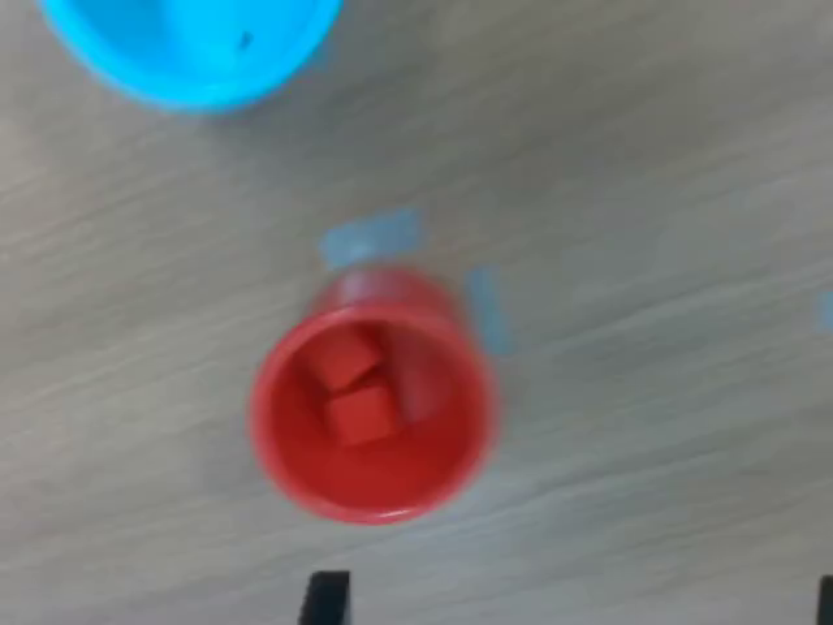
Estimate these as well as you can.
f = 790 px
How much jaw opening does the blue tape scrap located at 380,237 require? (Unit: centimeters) Approx. 1.9 cm.
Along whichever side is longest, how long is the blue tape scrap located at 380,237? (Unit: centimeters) Approx. 4.7 cm.
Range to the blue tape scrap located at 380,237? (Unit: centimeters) Approx. 35.0 cm.
